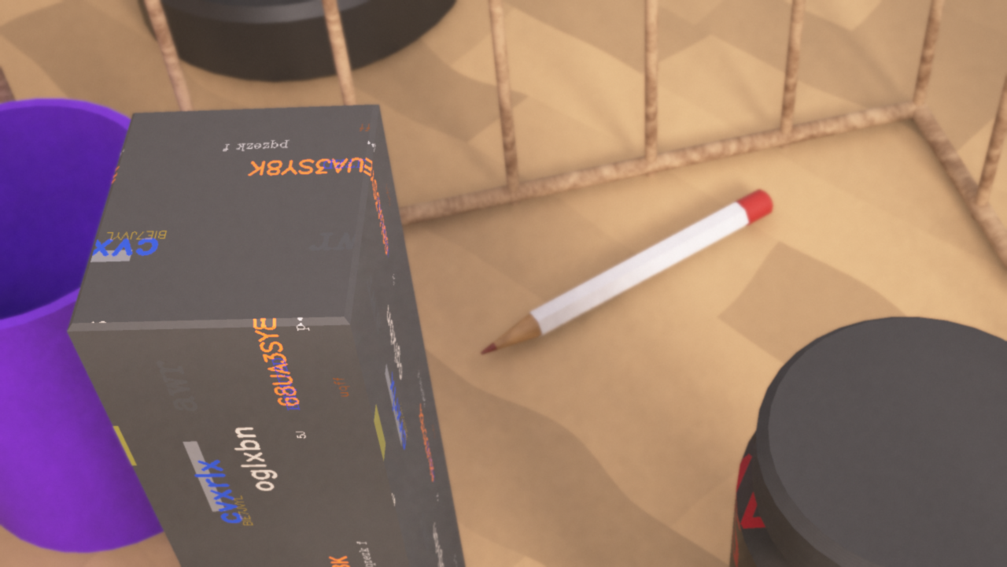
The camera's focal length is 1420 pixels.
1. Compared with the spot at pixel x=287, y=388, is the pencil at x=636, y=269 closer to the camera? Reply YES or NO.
NO
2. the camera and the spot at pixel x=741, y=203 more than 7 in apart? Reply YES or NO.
YES
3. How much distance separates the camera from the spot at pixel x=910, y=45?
20.2 in
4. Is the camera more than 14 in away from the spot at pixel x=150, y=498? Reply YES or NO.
NO
